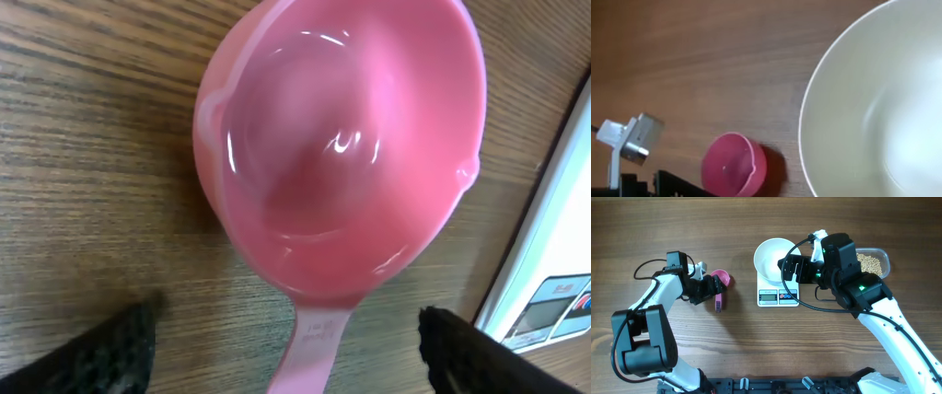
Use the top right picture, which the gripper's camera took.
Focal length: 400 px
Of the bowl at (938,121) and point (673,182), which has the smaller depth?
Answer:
the bowl at (938,121)
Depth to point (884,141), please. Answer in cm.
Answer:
around 31.0 cm
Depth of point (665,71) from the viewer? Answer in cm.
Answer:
around 59.5 cm
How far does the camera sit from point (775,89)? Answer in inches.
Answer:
around 17.8 in
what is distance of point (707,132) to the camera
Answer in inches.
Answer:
around 19.7 in
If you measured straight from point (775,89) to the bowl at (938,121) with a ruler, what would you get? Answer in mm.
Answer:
around 202 mm
